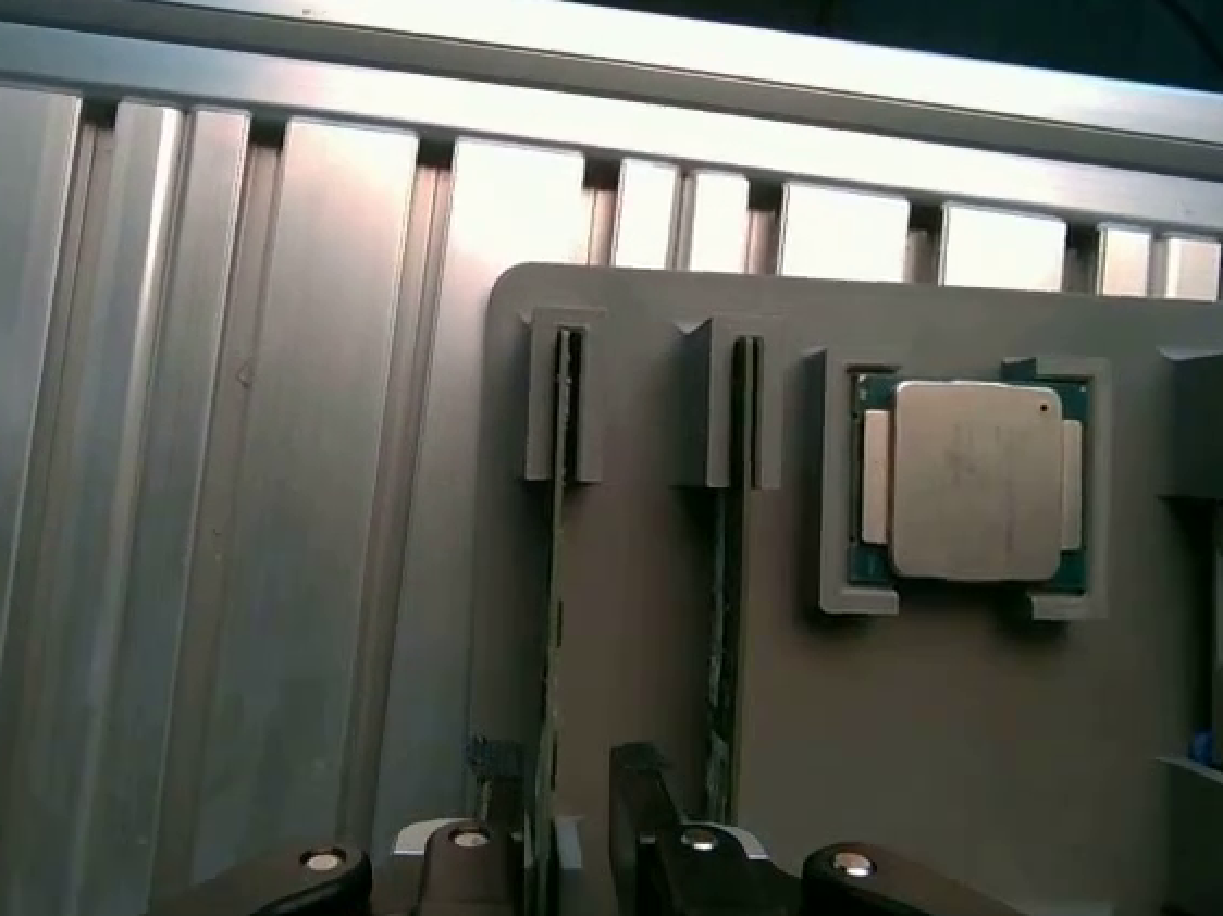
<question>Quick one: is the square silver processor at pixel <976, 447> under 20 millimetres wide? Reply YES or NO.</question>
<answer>NO.</answer>
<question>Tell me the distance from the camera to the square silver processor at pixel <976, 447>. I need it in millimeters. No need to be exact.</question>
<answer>The depth is 183 millimetres.</answer>
